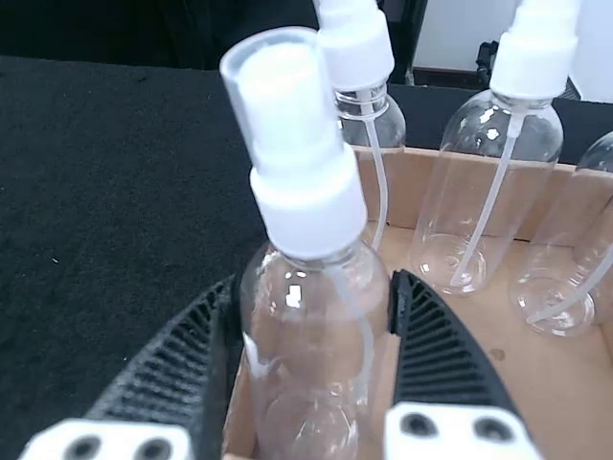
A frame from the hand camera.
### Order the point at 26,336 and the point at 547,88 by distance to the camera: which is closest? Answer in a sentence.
Between the point at 26,336 and the point at 547,88, the one closer to the camera is the point at 547,88.

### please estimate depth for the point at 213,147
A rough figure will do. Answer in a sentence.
The photo places the point at 213,147 at a depth of 27 cm.

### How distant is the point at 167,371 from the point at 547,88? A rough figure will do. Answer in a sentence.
The point at 547,88 and the point at 167,371 are 14 cm apart.

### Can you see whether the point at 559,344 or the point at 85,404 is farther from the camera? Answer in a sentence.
Seen from the camera, of the point at 559,344 and the point at 85,404 the further one is the point at 559,344.

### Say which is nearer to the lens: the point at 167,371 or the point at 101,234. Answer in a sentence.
Looking at the point at 167,371 and the point at 101,234, the camera sits closer to the point at 167,371.

